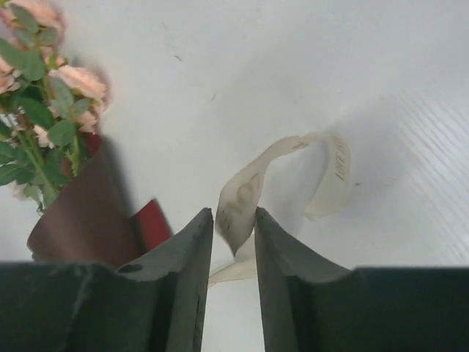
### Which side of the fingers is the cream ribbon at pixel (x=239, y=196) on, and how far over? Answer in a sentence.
Measured sideways from the fingers, the position of the cream ribbon at pixel (x=239, y=196) is 0.4 centimeters to the right.

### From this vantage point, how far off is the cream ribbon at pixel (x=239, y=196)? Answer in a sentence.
From the look of it, the cream ribbon at pixel (x=239, y=196) is 14.5 centimeters from the camera.

